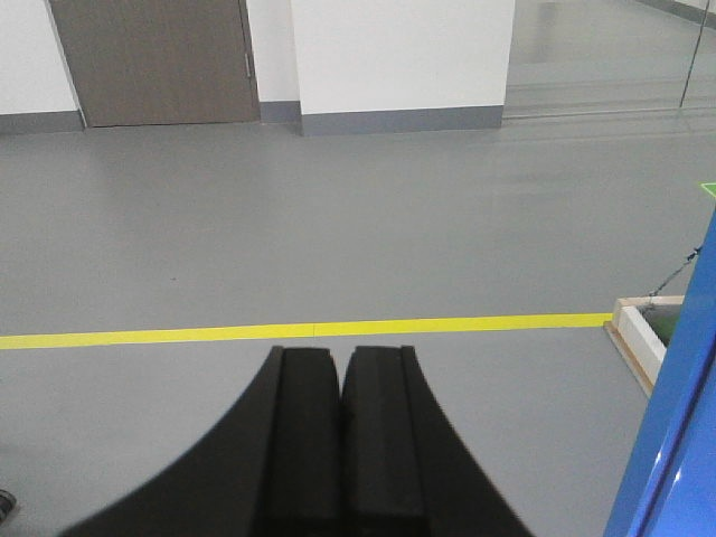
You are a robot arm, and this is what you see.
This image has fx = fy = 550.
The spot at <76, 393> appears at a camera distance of 52.0 in.
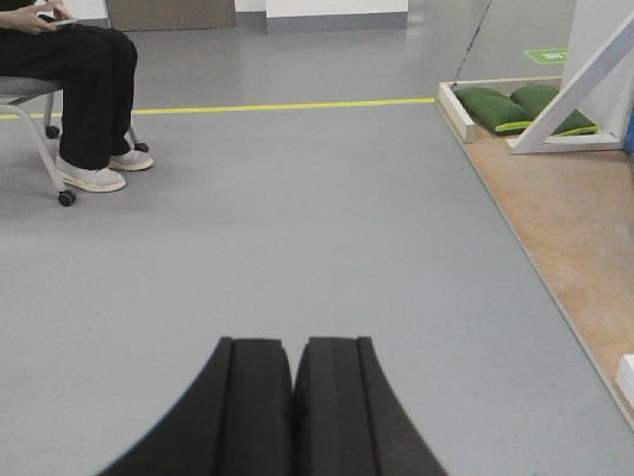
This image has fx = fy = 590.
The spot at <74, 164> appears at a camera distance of 80.6 in.
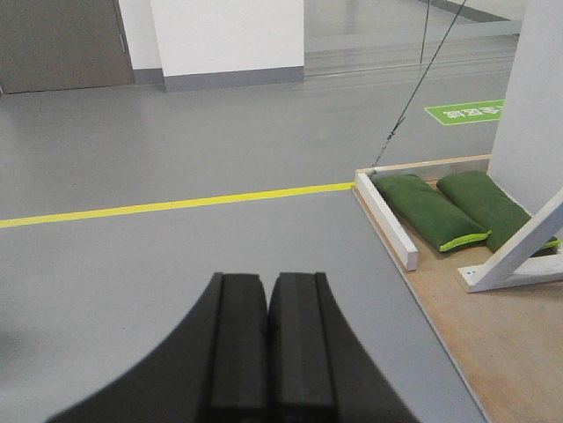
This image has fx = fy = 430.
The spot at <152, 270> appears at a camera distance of 56.7 in.
